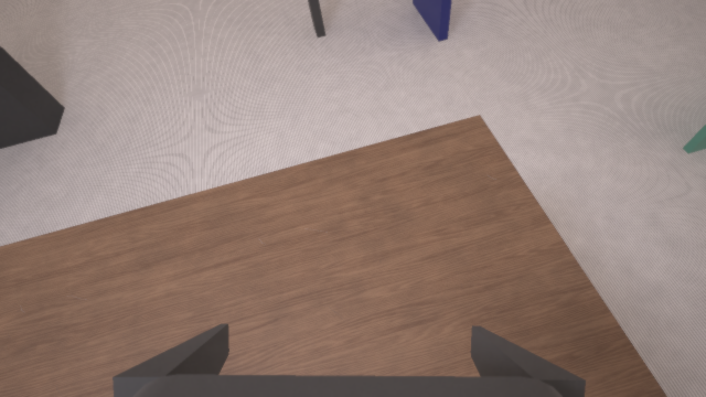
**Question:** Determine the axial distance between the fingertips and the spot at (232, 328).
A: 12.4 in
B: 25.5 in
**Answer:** A

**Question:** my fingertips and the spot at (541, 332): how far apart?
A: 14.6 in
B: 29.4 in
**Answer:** A

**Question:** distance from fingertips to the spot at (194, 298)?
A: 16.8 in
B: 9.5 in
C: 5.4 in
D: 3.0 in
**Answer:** A

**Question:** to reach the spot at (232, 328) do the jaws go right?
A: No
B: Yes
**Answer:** A

